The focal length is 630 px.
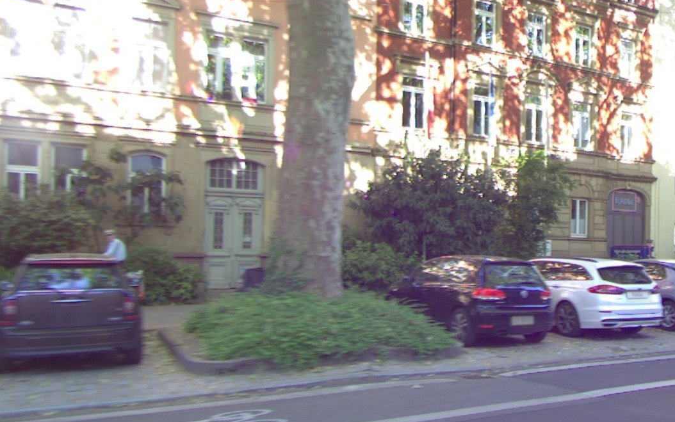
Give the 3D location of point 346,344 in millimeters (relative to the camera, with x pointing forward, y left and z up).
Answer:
(8552, -125, -1727)

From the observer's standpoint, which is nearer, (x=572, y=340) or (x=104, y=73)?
(x=572, y=340)

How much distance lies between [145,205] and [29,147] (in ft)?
20.0

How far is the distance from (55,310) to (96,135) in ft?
37.5

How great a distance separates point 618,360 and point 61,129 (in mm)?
15715

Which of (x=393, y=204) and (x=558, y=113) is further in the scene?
(x=558, y=113)

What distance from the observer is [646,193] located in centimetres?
2732

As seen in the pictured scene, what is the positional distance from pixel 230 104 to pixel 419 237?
23.2 feet

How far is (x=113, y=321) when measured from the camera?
8.53 metres

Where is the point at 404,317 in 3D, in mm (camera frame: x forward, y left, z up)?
(9276, -995, -1526)

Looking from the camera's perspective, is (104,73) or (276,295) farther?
(104,73)

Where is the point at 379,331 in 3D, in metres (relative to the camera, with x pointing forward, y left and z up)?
(8.94, -0.60, -1.64)

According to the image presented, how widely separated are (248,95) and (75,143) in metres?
4.95

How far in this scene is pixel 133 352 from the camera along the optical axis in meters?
8.84

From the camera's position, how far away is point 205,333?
938 cm

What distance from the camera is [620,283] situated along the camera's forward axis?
425 inches

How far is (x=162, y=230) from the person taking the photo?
19.4 meters

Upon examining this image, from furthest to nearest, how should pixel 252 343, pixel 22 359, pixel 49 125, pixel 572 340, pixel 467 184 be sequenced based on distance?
1. pixel 467 184
2. pixel 49 125
3. pixel 572 340
4. pixel 22 359
5. pixel 252 343

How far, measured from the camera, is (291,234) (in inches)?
391

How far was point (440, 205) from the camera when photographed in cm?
1934

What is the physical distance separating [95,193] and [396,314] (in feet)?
39.5

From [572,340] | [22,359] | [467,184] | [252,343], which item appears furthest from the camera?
[467,184]

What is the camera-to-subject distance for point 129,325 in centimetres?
862
